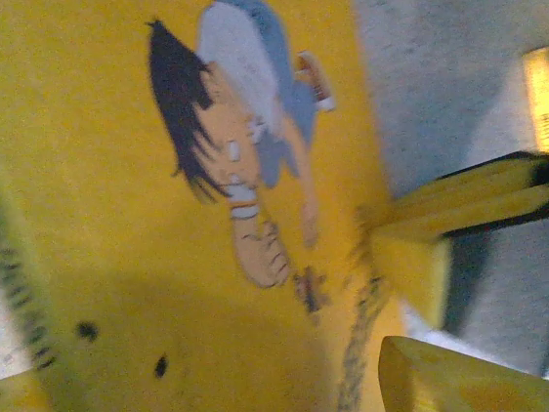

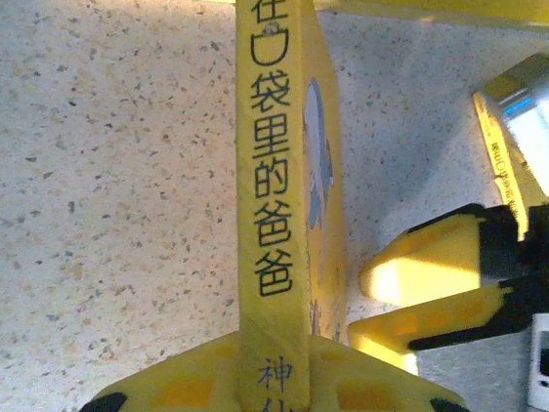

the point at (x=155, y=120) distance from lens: 6 in.
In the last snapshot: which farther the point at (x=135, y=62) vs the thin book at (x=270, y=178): The point at (x=135, y=62).
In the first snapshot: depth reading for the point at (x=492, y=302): 5 in.
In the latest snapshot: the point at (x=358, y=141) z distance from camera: 9 in.
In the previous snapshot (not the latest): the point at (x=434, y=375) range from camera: 3 in.
